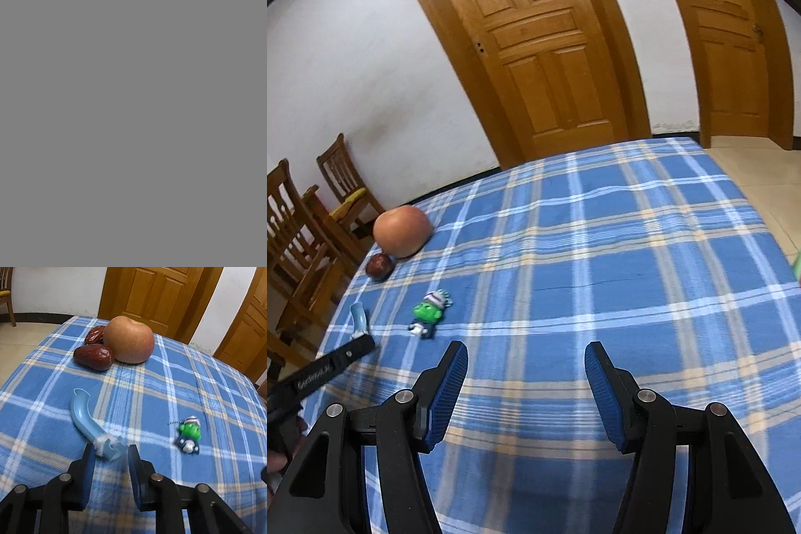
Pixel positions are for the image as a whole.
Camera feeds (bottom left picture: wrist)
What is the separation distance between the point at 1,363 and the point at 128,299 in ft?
4.455

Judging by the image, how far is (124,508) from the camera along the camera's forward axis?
0.101 metres

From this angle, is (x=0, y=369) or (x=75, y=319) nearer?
(x=75, y=319)

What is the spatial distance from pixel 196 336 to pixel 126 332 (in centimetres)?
154.1

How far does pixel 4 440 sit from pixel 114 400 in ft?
0.409

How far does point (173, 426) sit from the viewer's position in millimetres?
172

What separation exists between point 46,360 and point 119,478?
175 millimetres

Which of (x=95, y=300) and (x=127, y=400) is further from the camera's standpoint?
(x=95, y=300)

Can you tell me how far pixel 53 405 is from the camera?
0.143m

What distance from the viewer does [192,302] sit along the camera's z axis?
4.178ft

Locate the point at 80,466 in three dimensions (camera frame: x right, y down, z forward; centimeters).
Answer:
(-3.1, 4.0, 8.3)

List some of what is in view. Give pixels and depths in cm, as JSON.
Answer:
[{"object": "apple", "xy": [128, 339], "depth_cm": 18.5}, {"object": "blue plaid tablecloth", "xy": [165, 399], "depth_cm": 19.7}]

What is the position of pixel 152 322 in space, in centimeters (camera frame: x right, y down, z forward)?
(23.1, -86.5, 154.9)

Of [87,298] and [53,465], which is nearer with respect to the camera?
[53,465]

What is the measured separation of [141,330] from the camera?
189 millimetres

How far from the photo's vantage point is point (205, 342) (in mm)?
1471

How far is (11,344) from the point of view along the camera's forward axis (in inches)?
39.16

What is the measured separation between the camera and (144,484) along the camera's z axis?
0.073m
